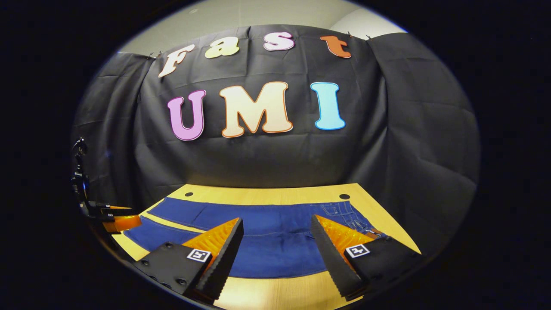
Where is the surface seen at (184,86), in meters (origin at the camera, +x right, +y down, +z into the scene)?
(-0.608, -0.554, 0.667)

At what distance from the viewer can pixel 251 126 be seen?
74.6 cm

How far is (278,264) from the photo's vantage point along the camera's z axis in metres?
0.265

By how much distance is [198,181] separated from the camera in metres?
0.839

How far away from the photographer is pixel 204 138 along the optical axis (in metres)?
0.759

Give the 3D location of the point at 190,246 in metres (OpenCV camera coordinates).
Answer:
(-0.067, 0.078, 0.074)

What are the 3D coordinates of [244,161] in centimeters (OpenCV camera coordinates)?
(-17.3, 1.6, 79.4)

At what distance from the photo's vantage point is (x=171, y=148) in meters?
0.763

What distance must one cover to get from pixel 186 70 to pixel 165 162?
770 millimetres

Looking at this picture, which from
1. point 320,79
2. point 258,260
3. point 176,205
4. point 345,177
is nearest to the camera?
point 258,260

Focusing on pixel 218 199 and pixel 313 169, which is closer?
pixel 218 199

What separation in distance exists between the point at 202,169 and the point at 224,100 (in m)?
0.508

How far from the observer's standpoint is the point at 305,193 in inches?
27.00

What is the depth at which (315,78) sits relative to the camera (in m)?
0.687

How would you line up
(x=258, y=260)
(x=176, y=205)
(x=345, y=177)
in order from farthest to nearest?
1. (x=345, y=177)
2. (x=176, y=205)
3. (x=258, y=260)

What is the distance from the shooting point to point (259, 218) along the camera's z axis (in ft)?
1.598

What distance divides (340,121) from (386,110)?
16.62 inches

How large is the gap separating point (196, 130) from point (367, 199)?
3.375ft

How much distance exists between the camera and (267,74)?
0.698m

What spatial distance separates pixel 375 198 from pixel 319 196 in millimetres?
577

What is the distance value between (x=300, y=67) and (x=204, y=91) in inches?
24.18

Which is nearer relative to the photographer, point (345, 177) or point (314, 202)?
point (314, 202)

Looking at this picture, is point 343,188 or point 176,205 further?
point 343,188
